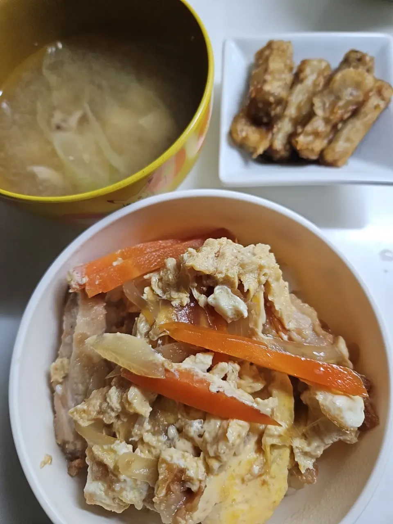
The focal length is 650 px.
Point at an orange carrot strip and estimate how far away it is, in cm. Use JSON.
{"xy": [269, 357], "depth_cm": 23.6}
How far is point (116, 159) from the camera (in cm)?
25.8
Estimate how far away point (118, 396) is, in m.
0.24
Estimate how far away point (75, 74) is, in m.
0.28
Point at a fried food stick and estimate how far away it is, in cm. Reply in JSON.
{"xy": [299, 104], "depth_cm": 30.5}
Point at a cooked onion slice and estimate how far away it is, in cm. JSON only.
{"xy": [306, 350], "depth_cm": 24.6}
